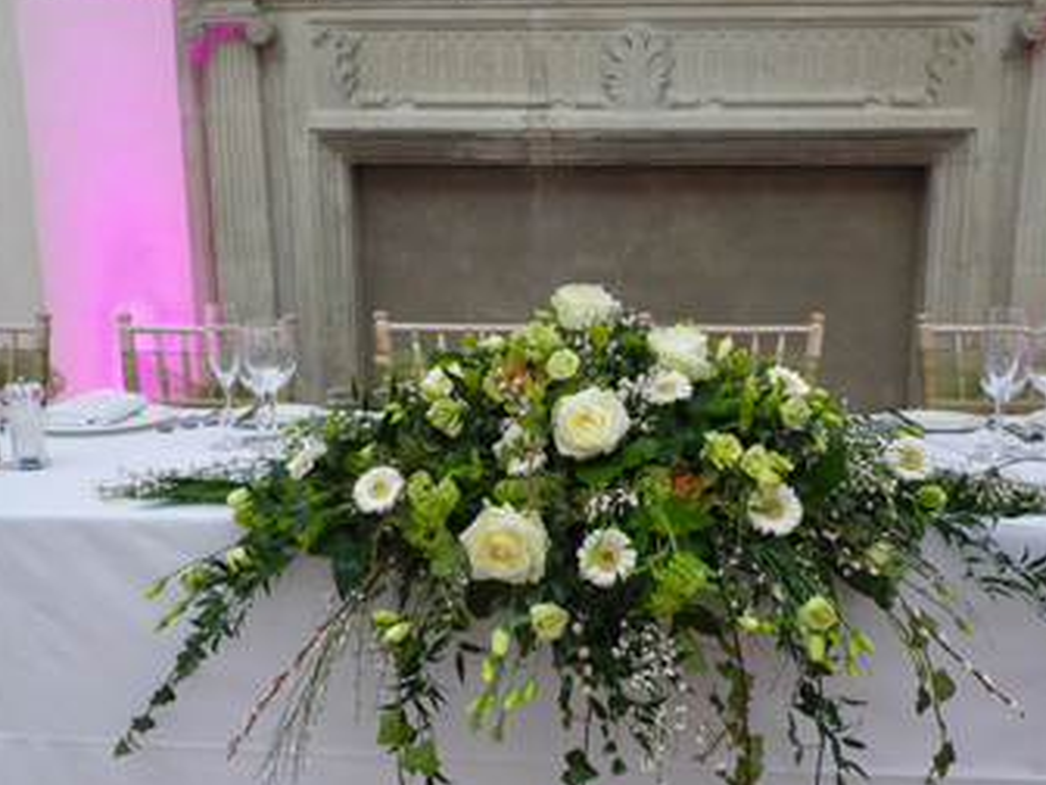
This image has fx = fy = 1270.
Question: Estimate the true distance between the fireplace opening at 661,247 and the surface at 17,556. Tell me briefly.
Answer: The fireplace opening at 661,247 and the surface at 17,556 sit about 9.0 ft from each other.

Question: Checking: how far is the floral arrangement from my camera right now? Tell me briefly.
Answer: The estimated depth of the floral arrangement from the camera is 4.3 ft.

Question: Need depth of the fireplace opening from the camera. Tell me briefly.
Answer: The camera sees the fireplace opening at a depth of 13.0 ft.

